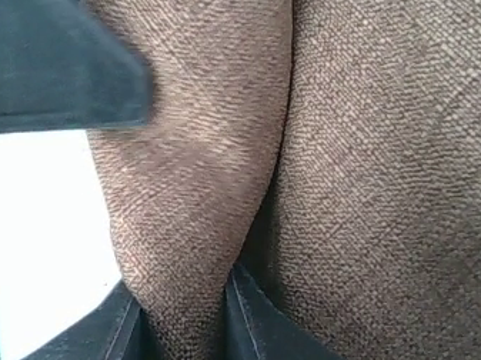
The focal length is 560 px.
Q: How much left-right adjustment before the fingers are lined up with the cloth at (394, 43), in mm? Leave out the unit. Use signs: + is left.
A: -40
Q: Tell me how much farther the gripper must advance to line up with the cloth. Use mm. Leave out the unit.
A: 11
